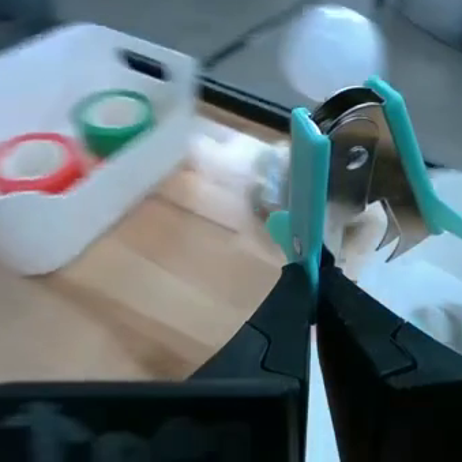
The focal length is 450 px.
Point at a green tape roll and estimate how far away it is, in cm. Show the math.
Location: (112, 115)
Endpoints: (80, 135), (148, 99)
Apparent size = sqrt((148 - 80)**2 + (135 - 99)**2) = 77 px
True size ~ 6.1 cm
Depth = focal length * true size / apparent size = 450 * 6.1 / 77 = 35.6 cm
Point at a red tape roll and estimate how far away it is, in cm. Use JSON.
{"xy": [33, 162], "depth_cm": 30.9}
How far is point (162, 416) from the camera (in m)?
0.04
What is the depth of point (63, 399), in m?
0.03
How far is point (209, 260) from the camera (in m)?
0.32
